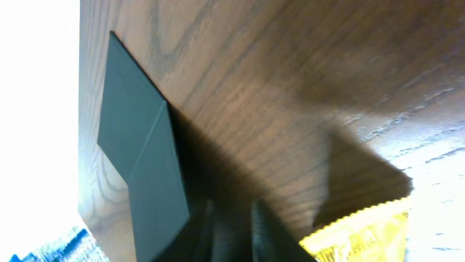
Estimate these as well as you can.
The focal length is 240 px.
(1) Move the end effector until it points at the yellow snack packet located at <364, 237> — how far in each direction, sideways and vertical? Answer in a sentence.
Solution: The alignment correction needed for the yellow snack packet located at <364, 237> in the gripper frame is 5.6 centimetres to the right and 1.0 centimetres down.
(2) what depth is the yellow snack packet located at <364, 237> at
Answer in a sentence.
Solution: The yellow snack packet located at <364, 237> lies at roughly 9.7 centimetres from the camera.
